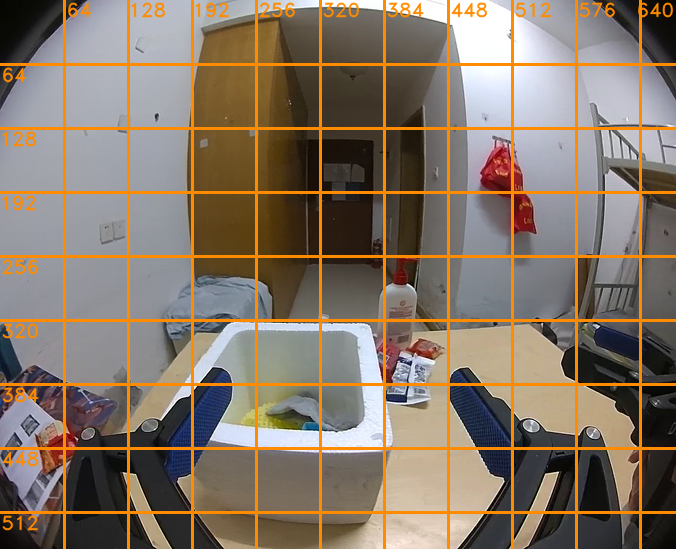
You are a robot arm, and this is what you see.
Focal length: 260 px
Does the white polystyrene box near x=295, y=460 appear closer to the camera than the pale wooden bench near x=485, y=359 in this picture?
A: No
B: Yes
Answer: B
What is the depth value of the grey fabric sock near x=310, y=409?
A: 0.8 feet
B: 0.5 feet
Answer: A
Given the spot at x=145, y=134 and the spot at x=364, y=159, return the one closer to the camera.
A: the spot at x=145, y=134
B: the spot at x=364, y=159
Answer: A
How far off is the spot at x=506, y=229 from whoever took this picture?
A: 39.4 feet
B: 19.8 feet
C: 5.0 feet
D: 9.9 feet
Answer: C
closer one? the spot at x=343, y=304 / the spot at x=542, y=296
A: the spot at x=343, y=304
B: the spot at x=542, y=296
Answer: B
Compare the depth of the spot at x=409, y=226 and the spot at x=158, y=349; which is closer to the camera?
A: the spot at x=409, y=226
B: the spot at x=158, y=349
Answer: B
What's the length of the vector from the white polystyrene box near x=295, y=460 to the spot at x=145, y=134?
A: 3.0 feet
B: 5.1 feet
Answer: B
